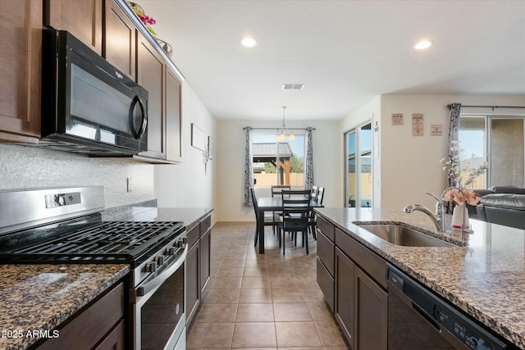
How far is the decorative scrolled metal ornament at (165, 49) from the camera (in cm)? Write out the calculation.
Edge pixels: (156, 38), (171, 57)
Physical size ≈ 21.2 cm
Size in the image = √((171 - 156)² + (57 - 38)²) = 24 px
Focal length ≈ 260 px
Distance from the camera = focal length × physical size / size in the image = 260 × 21.2 / 24 = 229.7 cm
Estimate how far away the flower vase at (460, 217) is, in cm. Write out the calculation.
Edge pixels: (460, 204), (460, 228)
Physical size ≈ 14.3 cm
Size in the image = 228 - 204 = 24 px
Distance from the camera = focal length × physical size / size in the image = 260 × 14.3 / 24 = 154.9 cm
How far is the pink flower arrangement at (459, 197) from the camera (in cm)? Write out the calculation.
Edge pixels: (443, 194), (480, 199)
Physical size ≈ 21.8 cm
Size in the image = √((480 - 443)² + (199 - 194)²) = 37 px
Distance from the camera = focal length × physical size / size in the image = 260 × 21.8 / 37 = 153.2 cm
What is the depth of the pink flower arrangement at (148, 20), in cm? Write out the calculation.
Edge pixels: (139, 18), (156, 21)
Physical size ≈ 12.0 cm
Size in the image = √((156 - 139)² + (21 - 18)²) = 17 px
Distance from the camera = focal length × physical size / size in the image = 260 × 12.0 / 17 = 183.5 cm
